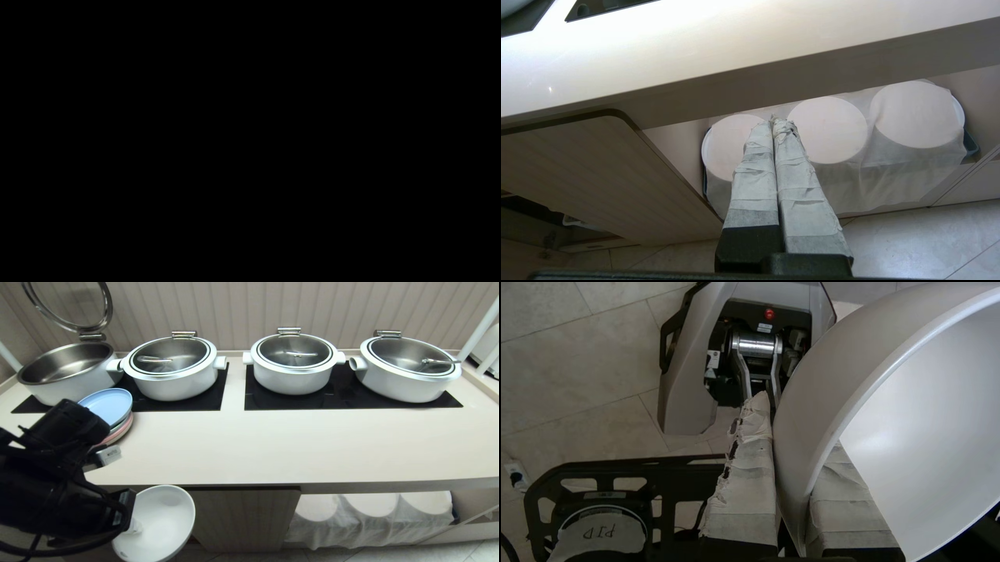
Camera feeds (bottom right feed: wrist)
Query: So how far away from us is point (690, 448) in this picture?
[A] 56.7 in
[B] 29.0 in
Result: A
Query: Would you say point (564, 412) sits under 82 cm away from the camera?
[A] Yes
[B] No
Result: B
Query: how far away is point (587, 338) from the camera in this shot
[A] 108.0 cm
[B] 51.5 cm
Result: A
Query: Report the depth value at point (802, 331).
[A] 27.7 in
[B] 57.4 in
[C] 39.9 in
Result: C
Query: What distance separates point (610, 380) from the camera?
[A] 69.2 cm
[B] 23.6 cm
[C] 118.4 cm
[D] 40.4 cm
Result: C
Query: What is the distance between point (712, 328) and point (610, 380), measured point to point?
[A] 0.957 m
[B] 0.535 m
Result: B
